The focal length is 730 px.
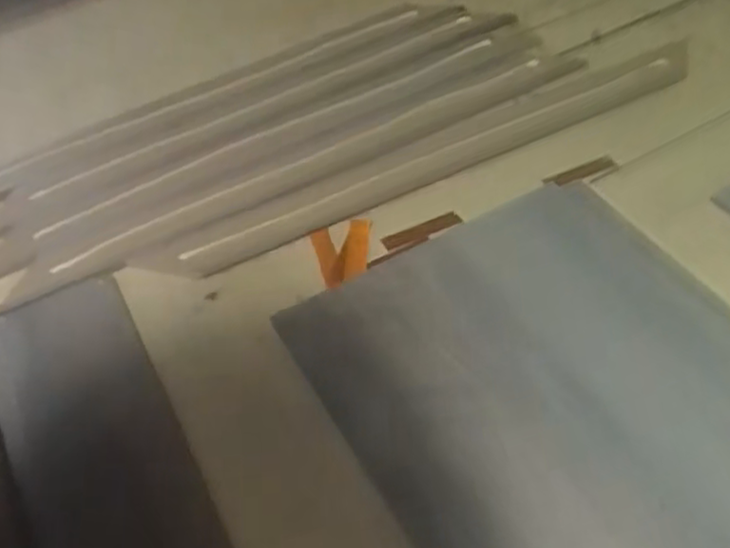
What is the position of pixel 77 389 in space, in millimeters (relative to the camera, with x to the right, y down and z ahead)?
(-183, 73, 464)

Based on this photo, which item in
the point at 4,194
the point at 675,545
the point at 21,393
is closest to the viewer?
the point at 675,545

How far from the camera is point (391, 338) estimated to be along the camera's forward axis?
0.457 m

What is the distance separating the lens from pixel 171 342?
0.498 metres

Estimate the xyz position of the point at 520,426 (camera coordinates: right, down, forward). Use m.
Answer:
(0.086, 0.085, 0.406)

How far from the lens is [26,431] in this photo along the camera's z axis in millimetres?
445

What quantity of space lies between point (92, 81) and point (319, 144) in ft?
1.194

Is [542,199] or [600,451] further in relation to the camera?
[542,199]

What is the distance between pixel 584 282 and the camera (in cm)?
46.2

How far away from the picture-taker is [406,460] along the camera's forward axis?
41.2 centimetres

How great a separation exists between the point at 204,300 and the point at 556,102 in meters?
0.351

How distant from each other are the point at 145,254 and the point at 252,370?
0.133m

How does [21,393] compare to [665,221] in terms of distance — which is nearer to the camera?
[21,393]

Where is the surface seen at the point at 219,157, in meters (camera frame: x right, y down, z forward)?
(-0.121, -0.097, 0.606)

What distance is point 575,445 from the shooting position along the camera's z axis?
39.3cm

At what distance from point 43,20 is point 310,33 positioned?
323 millimetres

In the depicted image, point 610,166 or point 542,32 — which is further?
point 542,32

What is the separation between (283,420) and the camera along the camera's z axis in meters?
0.446

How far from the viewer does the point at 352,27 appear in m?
0.731

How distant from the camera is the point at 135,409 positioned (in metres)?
0.457

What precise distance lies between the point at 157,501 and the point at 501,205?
30.7 centimetres

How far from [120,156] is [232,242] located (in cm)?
15.3

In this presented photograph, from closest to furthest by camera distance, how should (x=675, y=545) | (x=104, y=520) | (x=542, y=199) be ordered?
(x=675, y=545) → (x=104, y=520) → (x=542, y=199)
